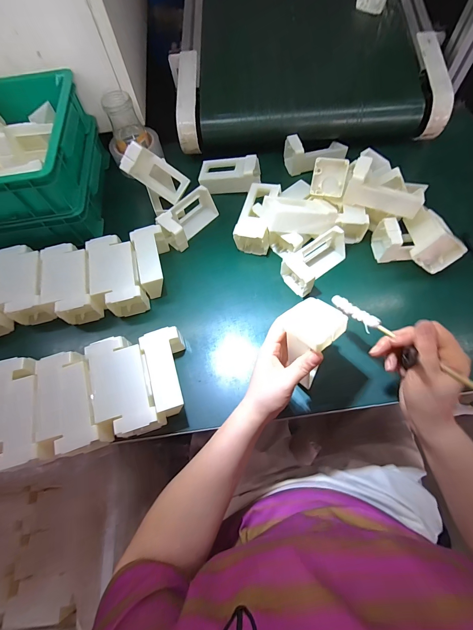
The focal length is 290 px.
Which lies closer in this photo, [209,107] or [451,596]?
[451,596]

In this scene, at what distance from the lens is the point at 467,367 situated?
0.942 ft

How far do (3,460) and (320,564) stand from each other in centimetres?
36.5

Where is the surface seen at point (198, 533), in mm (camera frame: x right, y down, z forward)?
(-40, 234, 311)

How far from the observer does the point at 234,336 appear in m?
0.443

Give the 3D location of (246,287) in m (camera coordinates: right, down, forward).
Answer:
(0.017, -0.045, 0.482)

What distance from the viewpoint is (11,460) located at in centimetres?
34.8

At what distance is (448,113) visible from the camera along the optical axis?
1.649ft

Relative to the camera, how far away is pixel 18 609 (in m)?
0.528

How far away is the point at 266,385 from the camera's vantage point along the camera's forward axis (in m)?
0.341

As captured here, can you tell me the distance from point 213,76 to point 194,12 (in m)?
0.176

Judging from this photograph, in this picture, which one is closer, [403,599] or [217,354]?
[403,599]

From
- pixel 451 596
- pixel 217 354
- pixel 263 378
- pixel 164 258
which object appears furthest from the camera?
pixel 164 258

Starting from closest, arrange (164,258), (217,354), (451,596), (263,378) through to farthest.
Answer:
(451,596)
(263,378)
(217,354)
(164,258)

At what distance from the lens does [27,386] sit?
38.4cm

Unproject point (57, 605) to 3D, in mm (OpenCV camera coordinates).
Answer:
(-326, 528, 529)

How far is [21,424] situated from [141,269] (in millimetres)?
253

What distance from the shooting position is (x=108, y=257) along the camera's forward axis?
18.13 inches

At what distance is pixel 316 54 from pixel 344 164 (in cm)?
30.7

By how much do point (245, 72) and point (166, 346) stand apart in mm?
546

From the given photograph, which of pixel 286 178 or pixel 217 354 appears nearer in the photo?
pixel 217 354

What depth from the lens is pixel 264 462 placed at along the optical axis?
48.2 centimetres

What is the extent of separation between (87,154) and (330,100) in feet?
1.467
